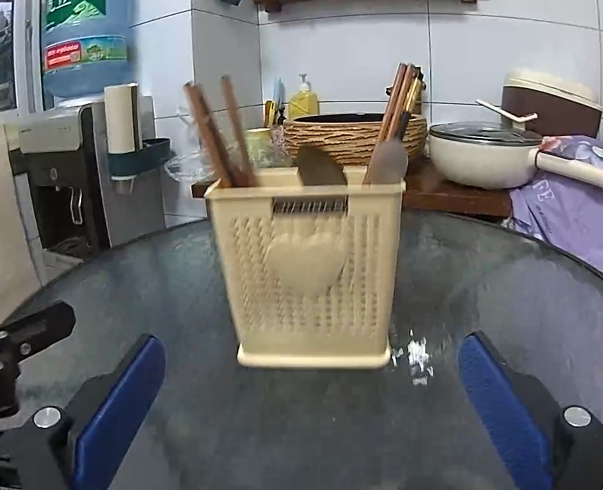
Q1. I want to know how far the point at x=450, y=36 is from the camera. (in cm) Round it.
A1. approx. 105 centimeters

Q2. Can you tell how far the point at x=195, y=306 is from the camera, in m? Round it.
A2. approx. 0.44 meters

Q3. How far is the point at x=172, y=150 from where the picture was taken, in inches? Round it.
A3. approx. 42 inches

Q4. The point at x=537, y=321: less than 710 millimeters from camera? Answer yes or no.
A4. yes

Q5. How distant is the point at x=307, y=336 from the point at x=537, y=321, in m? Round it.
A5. approx. 0.24 meters

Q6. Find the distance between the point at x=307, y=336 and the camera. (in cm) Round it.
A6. approx. 32 centimeters

